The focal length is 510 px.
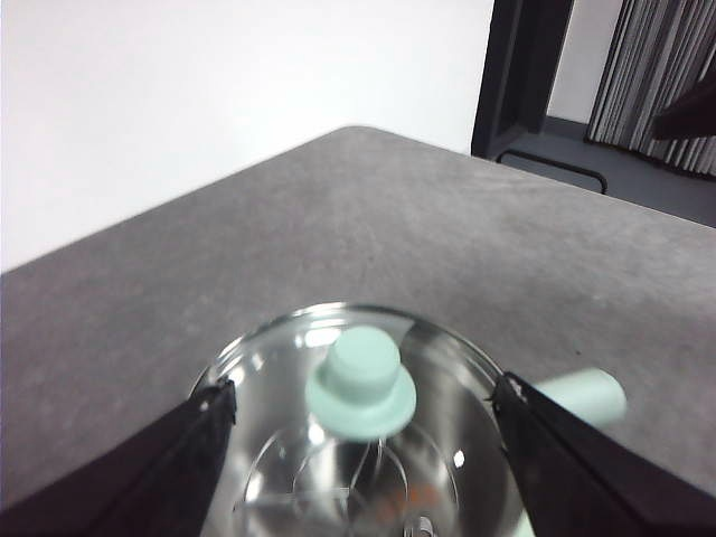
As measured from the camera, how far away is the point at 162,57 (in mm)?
600

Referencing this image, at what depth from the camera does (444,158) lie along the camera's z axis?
863 mm

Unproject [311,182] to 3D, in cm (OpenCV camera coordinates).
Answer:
(-8.2, -12.9, 75.7)

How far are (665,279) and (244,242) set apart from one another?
0.503 meters

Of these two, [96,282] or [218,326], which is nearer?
[218,326]

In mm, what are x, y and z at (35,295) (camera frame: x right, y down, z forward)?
(-331, 27, 511)

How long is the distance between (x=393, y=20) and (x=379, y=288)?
2.065 feet

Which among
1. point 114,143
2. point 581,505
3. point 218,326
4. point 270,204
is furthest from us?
point 270,204

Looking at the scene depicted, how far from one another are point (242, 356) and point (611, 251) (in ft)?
1.772

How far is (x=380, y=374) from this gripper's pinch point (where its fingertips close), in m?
0.078

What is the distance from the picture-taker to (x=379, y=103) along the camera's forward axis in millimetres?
1029

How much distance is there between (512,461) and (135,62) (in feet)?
1.992

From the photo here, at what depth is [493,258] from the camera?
616 mm

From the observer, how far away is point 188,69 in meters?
0.636

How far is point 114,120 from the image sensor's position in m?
0.579

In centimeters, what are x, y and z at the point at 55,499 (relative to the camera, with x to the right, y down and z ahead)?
(-5.1, 3.8, 8.4)

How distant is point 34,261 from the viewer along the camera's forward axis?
21.95 inches

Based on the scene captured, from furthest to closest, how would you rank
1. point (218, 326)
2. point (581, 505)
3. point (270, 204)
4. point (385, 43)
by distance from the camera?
point (385, 43) > point (270, 204) > point (218, 326) > point (581, 505)

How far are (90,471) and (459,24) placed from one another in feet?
4.142

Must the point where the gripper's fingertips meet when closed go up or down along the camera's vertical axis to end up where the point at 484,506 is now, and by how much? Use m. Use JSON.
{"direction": "down", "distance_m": 0.086}

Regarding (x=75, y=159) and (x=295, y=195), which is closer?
(x=75, y=159)

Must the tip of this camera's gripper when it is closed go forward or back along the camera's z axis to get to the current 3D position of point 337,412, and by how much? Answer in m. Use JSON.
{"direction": "forward", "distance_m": 0.082}

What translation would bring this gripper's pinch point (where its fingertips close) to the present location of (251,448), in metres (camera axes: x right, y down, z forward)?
(-0.059, 0.066, 0.130)

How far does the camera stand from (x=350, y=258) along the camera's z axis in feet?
1.969

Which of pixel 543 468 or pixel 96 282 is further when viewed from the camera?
pixel 96 282

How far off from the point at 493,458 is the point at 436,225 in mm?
449

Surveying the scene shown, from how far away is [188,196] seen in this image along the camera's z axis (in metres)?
0.699
